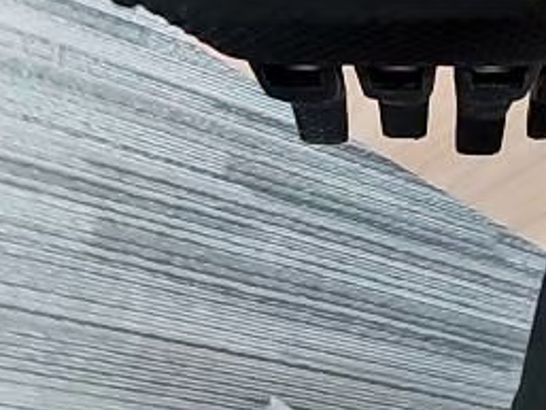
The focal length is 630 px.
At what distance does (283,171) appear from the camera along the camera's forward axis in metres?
0.544

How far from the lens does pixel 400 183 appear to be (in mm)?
559

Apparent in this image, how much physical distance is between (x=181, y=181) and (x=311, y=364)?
17.3 centimetres

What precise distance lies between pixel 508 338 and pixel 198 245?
0.912ft

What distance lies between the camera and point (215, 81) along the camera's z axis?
1.807ft

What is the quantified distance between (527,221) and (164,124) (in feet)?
0.965

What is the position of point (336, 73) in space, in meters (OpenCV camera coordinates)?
(0.011, -0.022, 0.108)

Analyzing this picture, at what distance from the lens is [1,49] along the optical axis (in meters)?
0.525

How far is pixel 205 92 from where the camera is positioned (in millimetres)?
548

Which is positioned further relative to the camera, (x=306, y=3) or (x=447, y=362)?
(x=447, y=362)

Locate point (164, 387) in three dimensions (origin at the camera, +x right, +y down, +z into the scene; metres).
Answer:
(-0.076, 0.132, 0.480)

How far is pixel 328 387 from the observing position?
1.637 ft

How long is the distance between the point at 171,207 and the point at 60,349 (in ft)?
0.411

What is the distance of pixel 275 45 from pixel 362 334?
1.517ft

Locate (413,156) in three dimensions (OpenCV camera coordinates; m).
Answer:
(0.105, -0.039, 0.479)

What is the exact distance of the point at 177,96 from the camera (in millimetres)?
542

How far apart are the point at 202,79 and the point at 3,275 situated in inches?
8.02

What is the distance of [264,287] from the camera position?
0.513m

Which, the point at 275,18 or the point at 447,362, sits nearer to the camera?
the point at 275,18

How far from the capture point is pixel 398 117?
0.494 ft
